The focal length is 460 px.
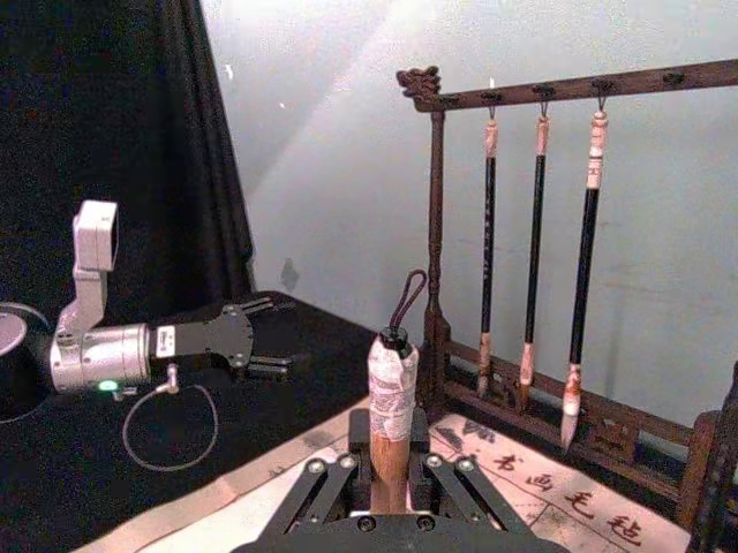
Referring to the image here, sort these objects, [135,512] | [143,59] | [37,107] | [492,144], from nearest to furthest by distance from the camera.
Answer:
[492,144]
[135,512]
[37,107]
[143,59]

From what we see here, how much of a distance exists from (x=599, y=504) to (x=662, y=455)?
0.12m

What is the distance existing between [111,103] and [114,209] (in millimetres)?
682

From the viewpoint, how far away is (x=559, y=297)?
0.50m

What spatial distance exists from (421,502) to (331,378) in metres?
0.51

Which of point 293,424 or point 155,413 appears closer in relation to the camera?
point 293,424

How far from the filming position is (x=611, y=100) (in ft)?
1.34

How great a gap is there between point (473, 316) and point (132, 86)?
2.645ft

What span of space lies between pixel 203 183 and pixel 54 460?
2.047 feet

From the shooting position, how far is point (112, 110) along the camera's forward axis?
88.8cm

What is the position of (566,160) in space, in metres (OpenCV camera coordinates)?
(0.202, -0.117, 0.456)

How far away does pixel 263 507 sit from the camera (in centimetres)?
41.4

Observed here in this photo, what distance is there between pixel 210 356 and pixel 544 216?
1.231ft

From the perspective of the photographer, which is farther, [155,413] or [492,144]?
[155,413]

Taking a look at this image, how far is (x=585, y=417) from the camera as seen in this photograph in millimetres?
370

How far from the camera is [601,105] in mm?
303

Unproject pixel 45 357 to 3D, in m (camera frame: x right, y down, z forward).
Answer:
(-0.278, 0.070, 0.390)

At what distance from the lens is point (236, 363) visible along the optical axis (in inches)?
16.93

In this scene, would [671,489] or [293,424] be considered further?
[293,424]

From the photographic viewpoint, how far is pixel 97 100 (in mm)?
871

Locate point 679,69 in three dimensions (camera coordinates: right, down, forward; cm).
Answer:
(18.6, -12.3, 26.7)

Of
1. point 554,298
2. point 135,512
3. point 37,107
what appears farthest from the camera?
point 37,107

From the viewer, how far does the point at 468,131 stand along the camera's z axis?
535mm
